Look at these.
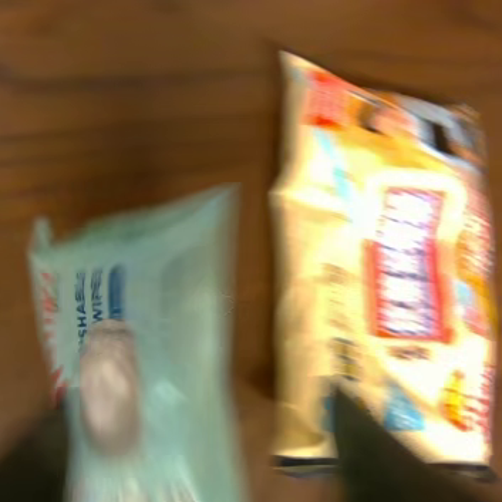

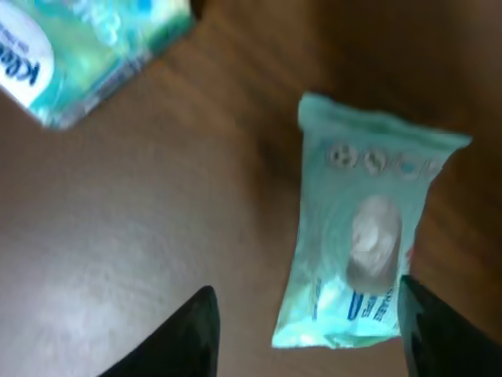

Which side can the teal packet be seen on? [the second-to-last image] left
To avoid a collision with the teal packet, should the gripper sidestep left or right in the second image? left
